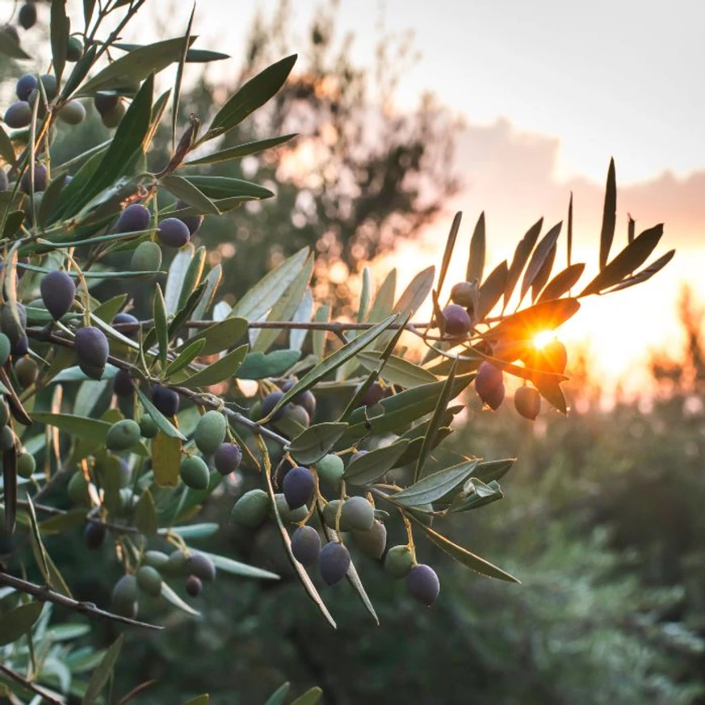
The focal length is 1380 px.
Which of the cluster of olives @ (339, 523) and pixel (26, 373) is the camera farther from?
pixel (26, 373)
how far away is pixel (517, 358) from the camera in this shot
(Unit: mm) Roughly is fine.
620mm
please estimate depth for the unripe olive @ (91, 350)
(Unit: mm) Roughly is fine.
561mm
